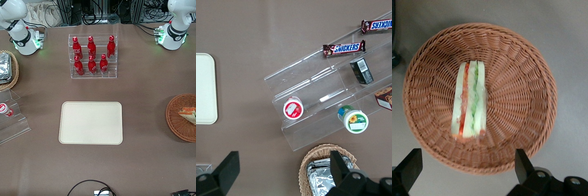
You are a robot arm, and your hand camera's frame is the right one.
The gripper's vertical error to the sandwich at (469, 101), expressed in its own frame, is 3 cm up.
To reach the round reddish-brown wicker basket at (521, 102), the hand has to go right.
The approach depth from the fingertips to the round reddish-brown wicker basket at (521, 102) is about 17 cm.
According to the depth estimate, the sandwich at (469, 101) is 29 cm from the camera.
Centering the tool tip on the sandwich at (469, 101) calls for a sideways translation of 1 cm to the left.
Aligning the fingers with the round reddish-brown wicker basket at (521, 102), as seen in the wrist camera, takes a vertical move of 2 cm up.
